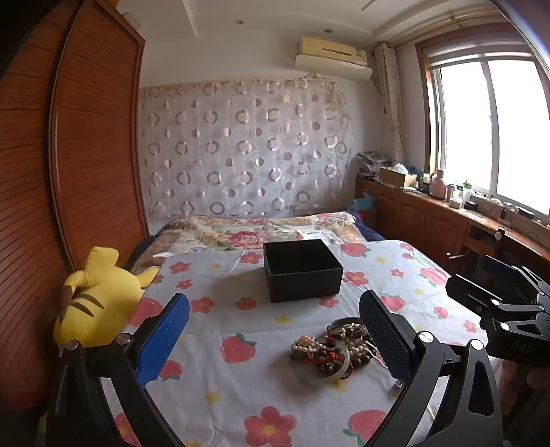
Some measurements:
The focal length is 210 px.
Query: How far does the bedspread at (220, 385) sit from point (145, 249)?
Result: roughly 107.2 cm
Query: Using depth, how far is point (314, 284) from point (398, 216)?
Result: Around 168.5 cm, point to point.
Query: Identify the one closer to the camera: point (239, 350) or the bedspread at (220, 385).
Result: Going with the bedspread at (220, 385).
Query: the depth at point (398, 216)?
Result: Roughly 165.0 cm from the viewpoint.
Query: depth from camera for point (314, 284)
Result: That's 34.4 cm.
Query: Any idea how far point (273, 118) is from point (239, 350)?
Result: It comes to 214.8 cm.
